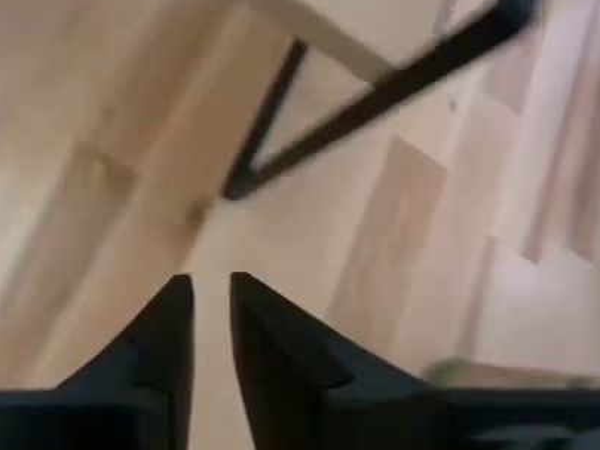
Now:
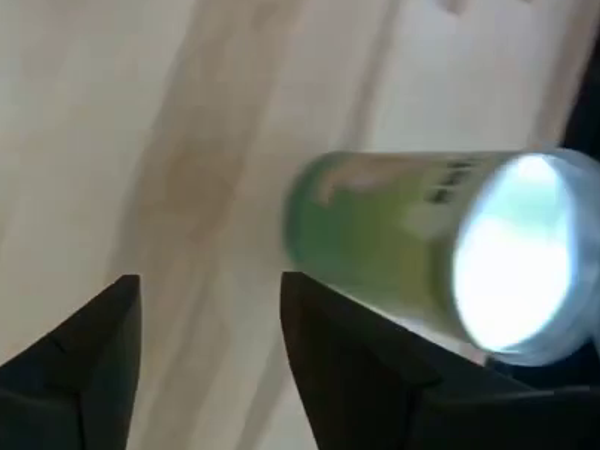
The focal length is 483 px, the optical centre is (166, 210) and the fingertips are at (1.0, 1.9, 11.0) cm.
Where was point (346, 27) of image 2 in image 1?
[456, 265]
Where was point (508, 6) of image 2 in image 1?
[575, 262]
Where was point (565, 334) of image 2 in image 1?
out of view
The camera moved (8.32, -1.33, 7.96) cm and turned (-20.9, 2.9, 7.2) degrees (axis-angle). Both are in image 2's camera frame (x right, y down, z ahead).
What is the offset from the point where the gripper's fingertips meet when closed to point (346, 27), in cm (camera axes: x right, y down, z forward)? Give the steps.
Same point in image 1: (456, 265)
Lens distortion: small
With the camera's turn undone = (456, 265) rotated by (20.9, -2.9, -7.2) degrees = (427, 51)
Shift in x = 427 - 346 = 81 px
Pixels from centre = 427 - 166 = 261 px
Depth = (focal length · move right - pixels from centre · move ahead) / shift = (483 · 8.32 - 261 · 7.96) / 81 = (4018.56 - 2077.56) / 81 = 1941 / 81 = 24.0 cm
Right of the camera ≈ 9.1 cm
Down from the camera ≈ -9.2 cm
Offset = (right, down, depth) - fingertips = (9.1, -9.2, 24.0) - (1.0, 1.9, 11.0) = (8.1, -11.1, 13.0) cm
Would the fingertips close on that exact spot? no
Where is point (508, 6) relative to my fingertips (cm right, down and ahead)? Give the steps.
Same point in image 1: (575, 262)
Lens distortion: small
With the camera's turn undone = (575, 262) rotated by (20.9, -2.9, -7.2) degrees = (545, 33)
Shift in x = 545 - 508 = 37 px
Pixels from centre = 545 - 166 = 379 px
Depth = (focal length · move right - pixels from centre · move ahead) / shift = (483 · 8.32 - 379 · 7.96) / 37 = (4018.56 - 3016.84) / 37 = 1001.72 / 37 = 27.1 cm
Right of the camera ≈ 19.5 cm
Down from the camera ≈ -11.6 cm
Offset = (right, down, depth) - fingertips = (19.5, -11.6, 27.1) - (1.0, 1.9, 11.0) = (18.5, -13.5, 16.1) cm
Would the fingertips close on that exact spot? no
